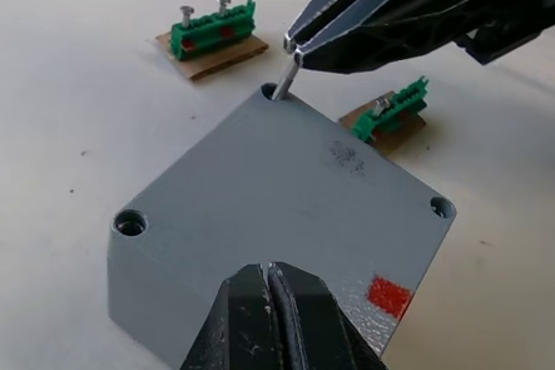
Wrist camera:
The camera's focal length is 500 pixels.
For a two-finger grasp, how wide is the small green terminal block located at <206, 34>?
16 millimetres
